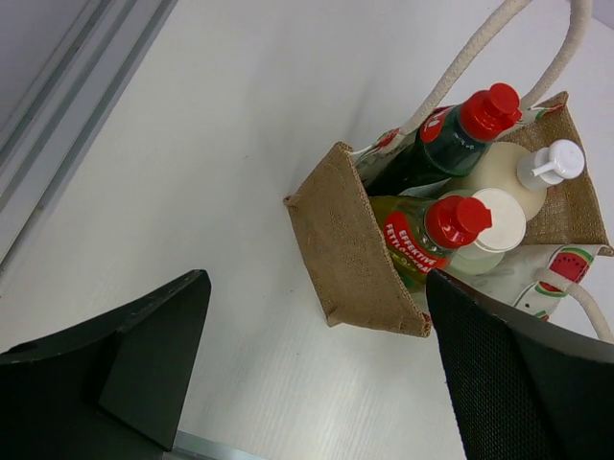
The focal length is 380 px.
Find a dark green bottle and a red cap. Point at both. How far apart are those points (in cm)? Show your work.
Dark green bottle: pixel (455, 136), depth ≈ 24.1 cm
Red cap: pixel (491, 110), depth ≈ 21.9 cm
Gap across the image ≈ 1.7 cm
Depth gap = 24.1 - 21.9 = 2.2 cm
Straight-line distance = √(gap across the image² + depth gap²) = √(1.7² + 2.2²) = 2.8 cm
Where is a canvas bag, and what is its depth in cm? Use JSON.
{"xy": [361, 291], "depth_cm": 30.8}
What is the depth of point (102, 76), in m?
0.374
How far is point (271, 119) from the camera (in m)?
0.400
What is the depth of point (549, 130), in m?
0.317
